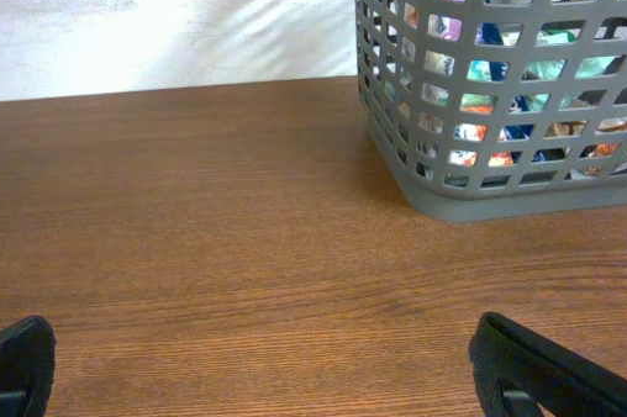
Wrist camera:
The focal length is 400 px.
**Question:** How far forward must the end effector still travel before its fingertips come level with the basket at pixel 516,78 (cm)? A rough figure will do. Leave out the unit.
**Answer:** 18

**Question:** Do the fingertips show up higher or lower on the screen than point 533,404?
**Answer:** Higher

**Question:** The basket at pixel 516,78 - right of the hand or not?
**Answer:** Yes

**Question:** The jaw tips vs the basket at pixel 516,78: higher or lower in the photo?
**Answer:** Lower

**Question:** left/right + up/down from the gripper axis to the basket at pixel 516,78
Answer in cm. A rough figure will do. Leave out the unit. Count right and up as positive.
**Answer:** 15, 3

